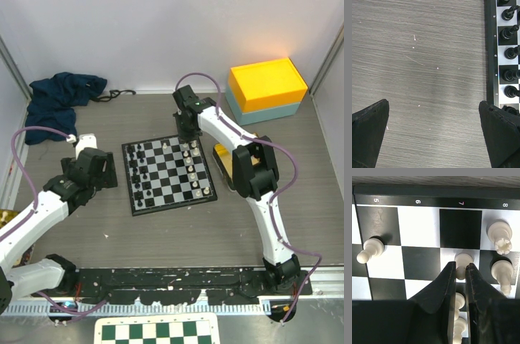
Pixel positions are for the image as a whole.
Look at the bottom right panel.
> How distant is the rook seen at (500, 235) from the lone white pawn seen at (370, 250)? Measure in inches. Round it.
4 inches
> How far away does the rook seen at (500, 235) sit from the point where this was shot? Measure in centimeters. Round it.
14 centimeters
